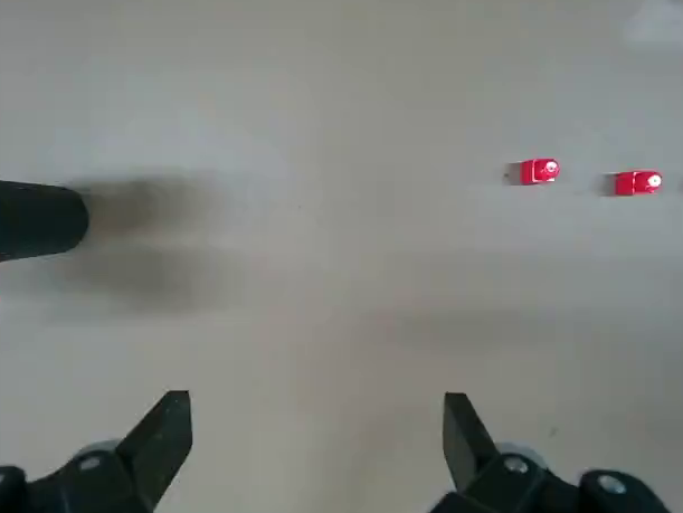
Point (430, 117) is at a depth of 61.4 cm.
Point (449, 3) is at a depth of 59.9 cm.
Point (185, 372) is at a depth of 64.4 cm.
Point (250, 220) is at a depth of 62.4 cm.
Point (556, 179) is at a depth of 62.5 cm.
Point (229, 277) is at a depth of 63.2 cm.
